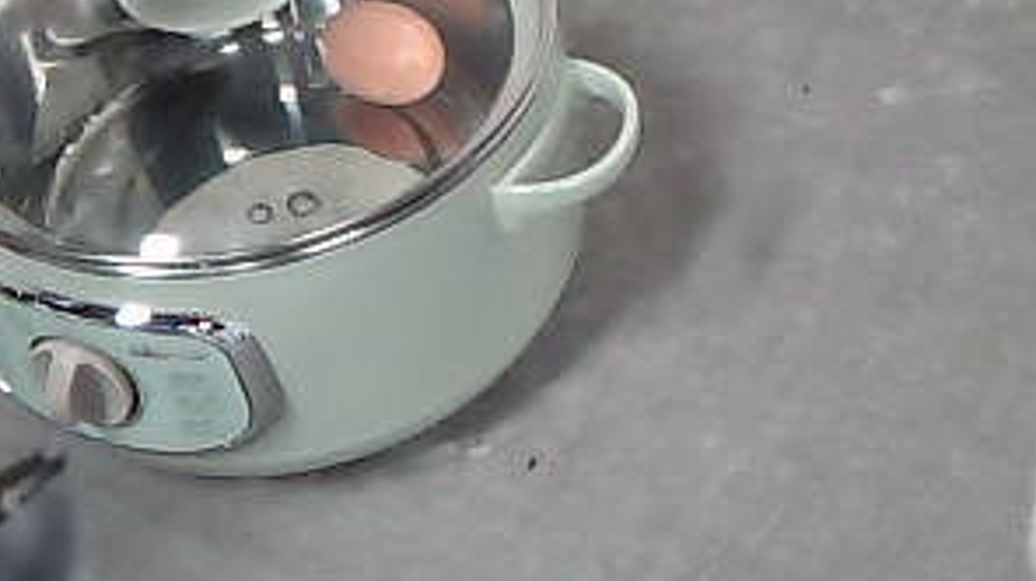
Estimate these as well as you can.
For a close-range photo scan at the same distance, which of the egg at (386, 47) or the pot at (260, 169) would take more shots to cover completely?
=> the pot
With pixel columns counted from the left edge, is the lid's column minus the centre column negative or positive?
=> negative
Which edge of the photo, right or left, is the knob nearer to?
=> left
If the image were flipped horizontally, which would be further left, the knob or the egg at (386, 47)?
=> the egg
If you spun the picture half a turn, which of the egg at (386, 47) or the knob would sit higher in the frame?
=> the knob
